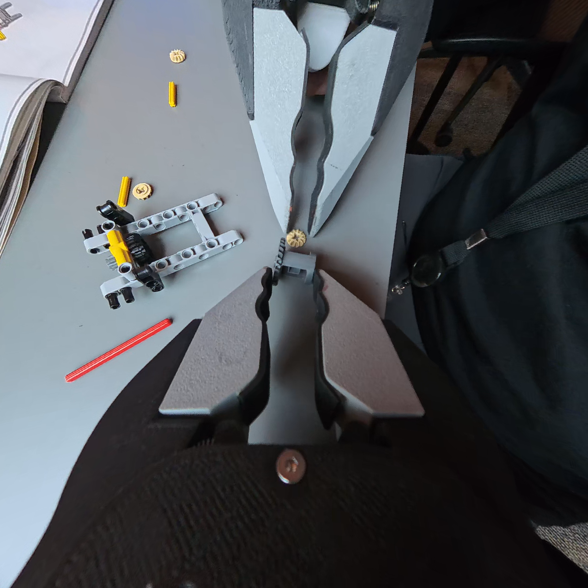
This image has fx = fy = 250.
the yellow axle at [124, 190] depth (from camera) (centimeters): 17
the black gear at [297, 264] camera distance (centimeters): 14
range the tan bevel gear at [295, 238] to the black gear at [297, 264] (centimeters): 4
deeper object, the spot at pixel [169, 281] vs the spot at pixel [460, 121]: spot at pixel [460, 121]
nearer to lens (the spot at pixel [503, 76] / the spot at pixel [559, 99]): spot at pixel [559, 99]
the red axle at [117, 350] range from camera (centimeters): 14
